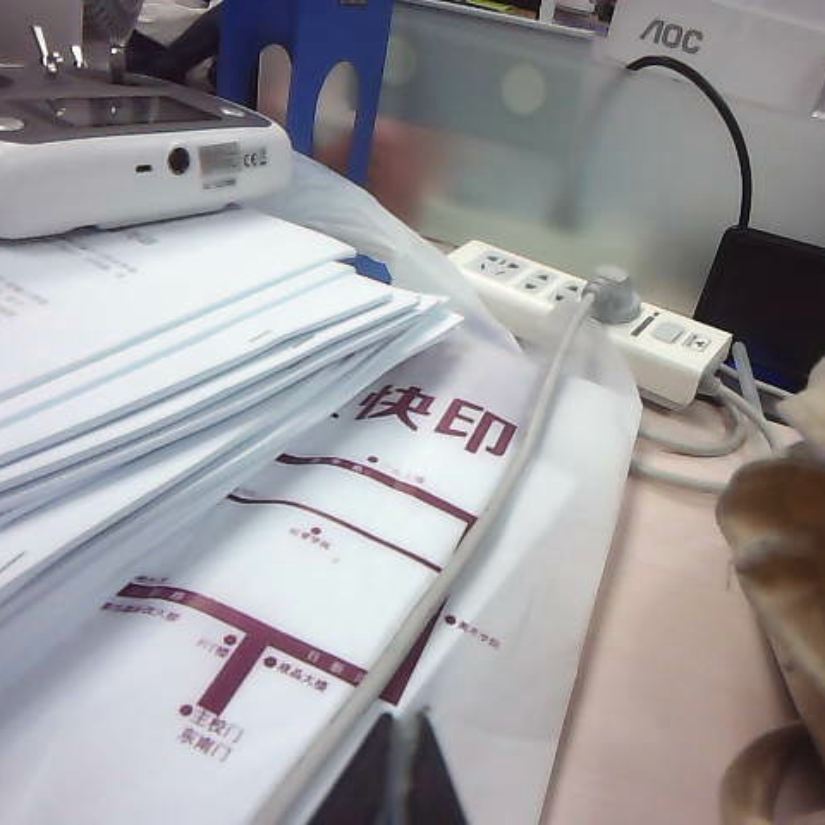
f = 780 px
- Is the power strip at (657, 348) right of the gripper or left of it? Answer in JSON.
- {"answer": "right"}
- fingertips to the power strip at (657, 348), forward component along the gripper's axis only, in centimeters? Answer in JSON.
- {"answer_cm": 36.7}
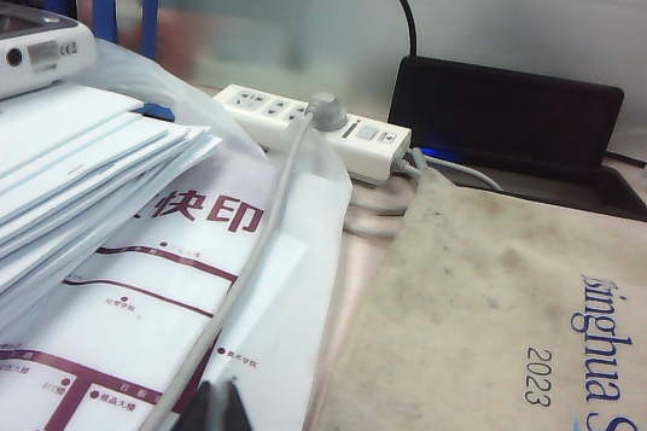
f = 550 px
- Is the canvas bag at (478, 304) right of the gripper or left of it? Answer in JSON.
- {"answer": "right"}
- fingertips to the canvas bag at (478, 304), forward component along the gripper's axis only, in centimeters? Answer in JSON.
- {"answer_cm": 19.6}
